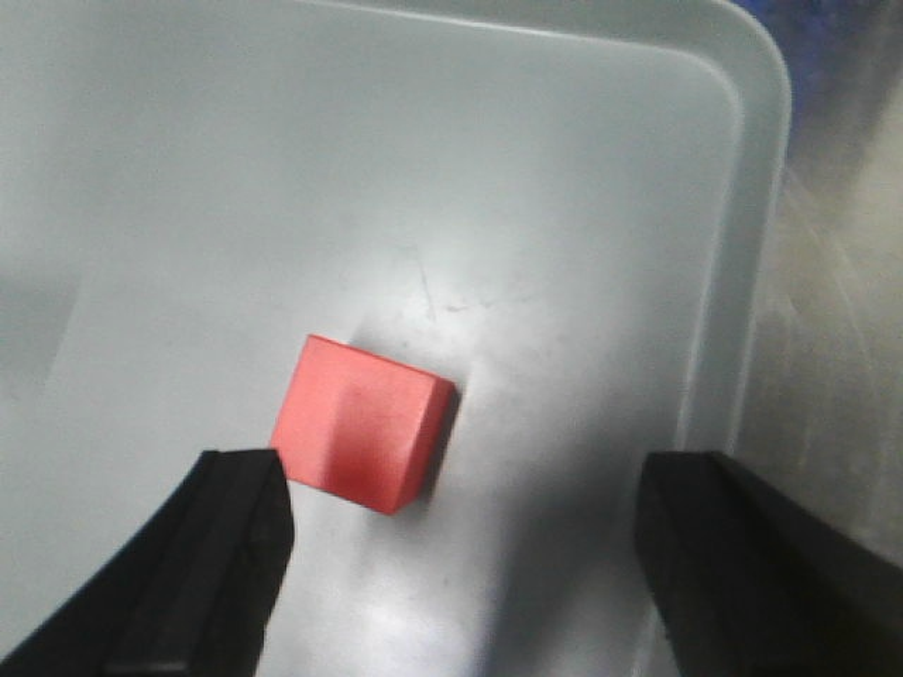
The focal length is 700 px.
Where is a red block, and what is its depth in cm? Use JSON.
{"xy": [359, 422], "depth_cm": 16.2}
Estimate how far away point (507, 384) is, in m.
0.195
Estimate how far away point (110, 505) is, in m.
0.211
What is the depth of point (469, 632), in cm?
18.9
